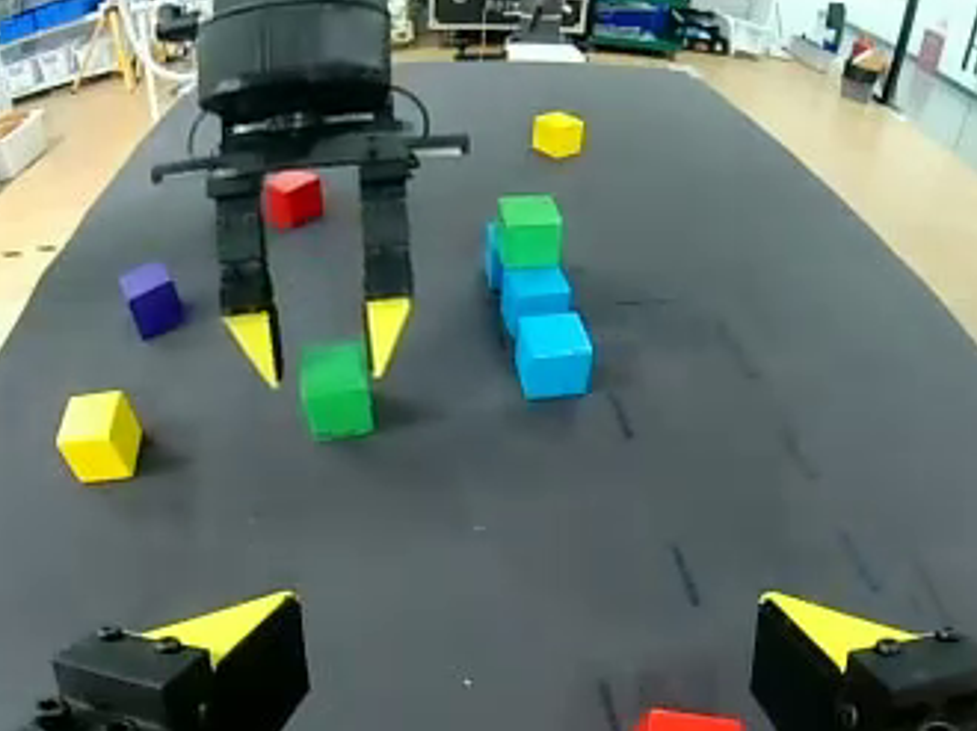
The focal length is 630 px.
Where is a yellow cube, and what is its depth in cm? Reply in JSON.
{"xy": [102, 433], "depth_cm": 22.1}
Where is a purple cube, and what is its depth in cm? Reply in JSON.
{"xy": [155, 303], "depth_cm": 30.3}
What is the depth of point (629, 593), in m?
0.23
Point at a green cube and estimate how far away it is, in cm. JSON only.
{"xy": [338, 406], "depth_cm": 26.3}
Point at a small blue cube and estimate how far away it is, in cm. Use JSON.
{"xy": [555, 347], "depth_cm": 29.1}
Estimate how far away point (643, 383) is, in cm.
32.1
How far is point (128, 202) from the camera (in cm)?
42.5
